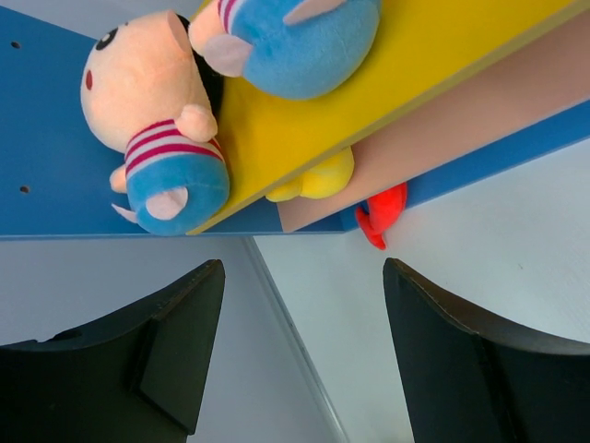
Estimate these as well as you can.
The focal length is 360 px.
The point at (352, 243) or the point at (310, 146), farther from camera?
The point at (352, 243).
How far apart are the point at (40, 260) and the point at (310, 146) in real space, point to point?
0.467 metres.
Is the camera closer to the point at (209, 36) than to the point at (24, 239)?
Yes.
Would you say the point at (41, 171) sits under 0.66 metres away from the camera?
Yes.
Tell me the distance from the camera to the point at (541, 198).
0.385 metres.
How far is the point at (40, 260) from where the picture was taken?
0.504 metres.
Give an estimate of the distance between the point at (41, 171) and the point at (541, 198).
0.473 metres.
